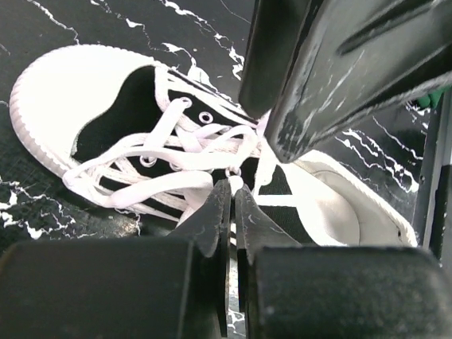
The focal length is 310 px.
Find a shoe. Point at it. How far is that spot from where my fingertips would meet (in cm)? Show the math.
Where the fingertips would meet: at (235, 191), depth ≈ 14.9 cm
Shoe: at (140, 138), depth ≈ 16.3 cm
Forward = object depth - fingertip depth = 16.3 - 14.9 = 1.4 cm
Right of the fingertips ≈ -5.0 cm
Down from the fingertips ≈ -2.6 cm
Total distance = √(forward² + right² + down²) = √(1.4² + (-5.0)² + (-2.6)²) = 5.8 cm
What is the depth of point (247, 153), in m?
0.155
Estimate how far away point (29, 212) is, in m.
0.175
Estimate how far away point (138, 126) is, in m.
0.172
